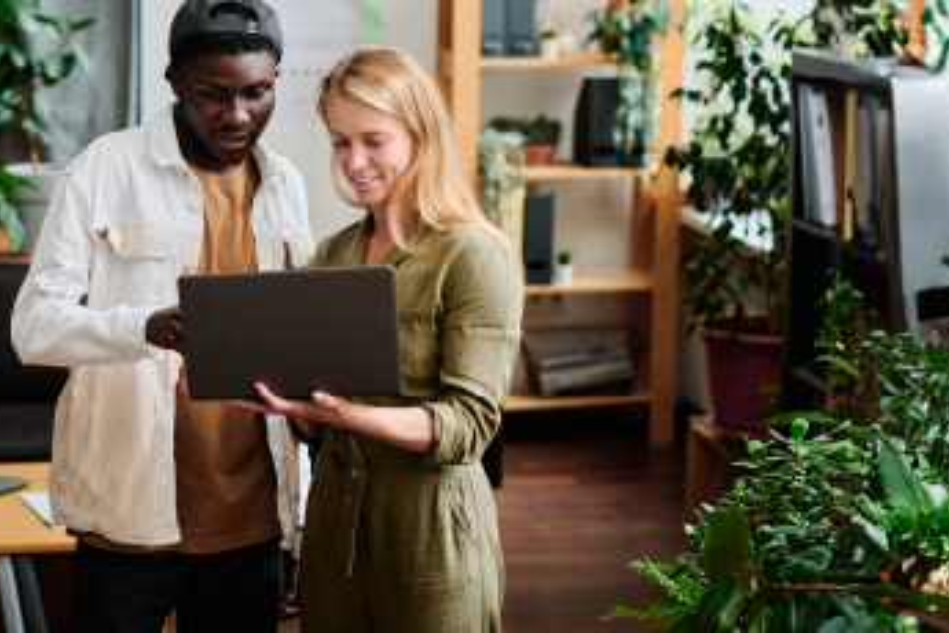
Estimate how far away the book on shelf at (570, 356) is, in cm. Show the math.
Edge pixels: (522, 364), (629, 351)
True size ≈ 31.7 cm
Apparent size = sqrt((629 - 522)^2 + (364 - 351)^2) = 108 px
Focal length ≈ 1720 px
Distance = focal length * true size / apparent size = 1720 * 31.7 / 108 = 504.9 cm
